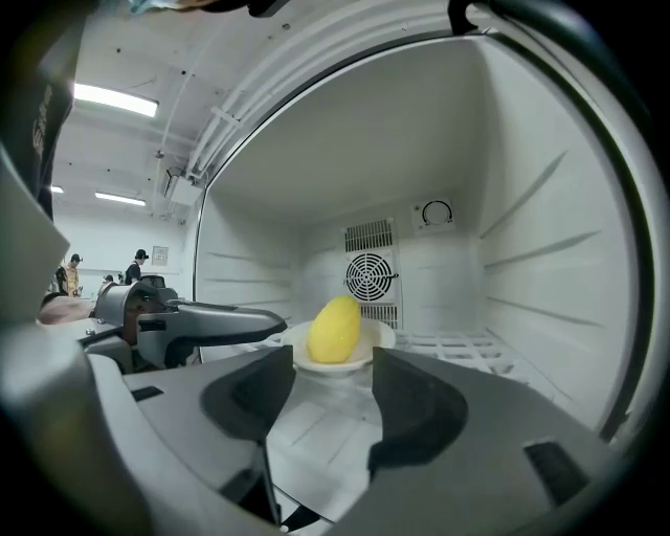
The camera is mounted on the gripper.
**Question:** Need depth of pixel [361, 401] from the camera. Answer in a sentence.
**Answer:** Pixel [361, 401] sits about 243 mm away.

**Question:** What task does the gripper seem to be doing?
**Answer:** It seems to be placing a dish with a yellow object into a fridge-like compartment, or taking it out.

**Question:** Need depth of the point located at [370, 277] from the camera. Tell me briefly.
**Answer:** Approximately 259 mm.

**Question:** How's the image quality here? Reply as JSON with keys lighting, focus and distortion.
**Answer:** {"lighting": "bright enough to see clearly", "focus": "mostly sharp in the middle", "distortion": "strong fisheye with dark corners"}

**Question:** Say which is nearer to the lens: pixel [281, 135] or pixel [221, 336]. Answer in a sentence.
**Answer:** It's pixel [221, 336].

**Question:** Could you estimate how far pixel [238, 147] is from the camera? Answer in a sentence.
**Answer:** It's roughly 147 mm from the lens.

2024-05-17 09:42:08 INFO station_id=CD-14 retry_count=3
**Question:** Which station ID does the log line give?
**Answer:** The station ID is CD-14.

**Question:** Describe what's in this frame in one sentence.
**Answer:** A wide-angle wrist view shows dark-tipped gripper jaws in front of a yellow, lemon- or mango-like object in a white dish, inside an open white fridge-like compartment with a vent on its back wall.

